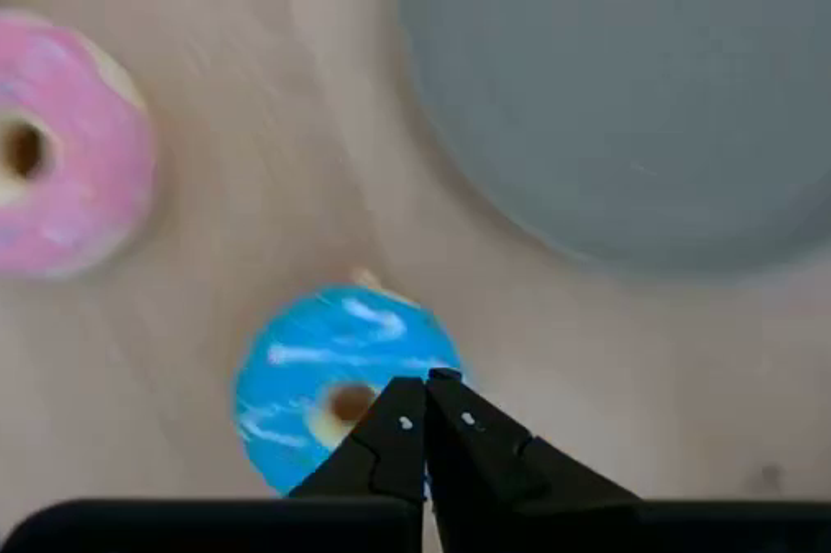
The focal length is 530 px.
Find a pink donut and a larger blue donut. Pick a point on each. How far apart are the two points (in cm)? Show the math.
Pink donut: pixel (23, 146), depth ≈ 18.0 cm
Larger blue donut: pixel (352, 337), depth ≈ 17.7 cm
Offset in the image plane ≈ 13.0 cm
Depth offset = 18.0 − 17.7 = 0.3 cm
Distance = √(offset in the image plane² + depth offset²) = √(13.0² + 0.3²) = 13.0 cm
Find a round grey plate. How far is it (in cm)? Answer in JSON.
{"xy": [665, 125], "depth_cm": 17.9}
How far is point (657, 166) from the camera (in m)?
0.18
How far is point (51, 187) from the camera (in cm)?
17.1
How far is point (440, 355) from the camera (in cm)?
18.2
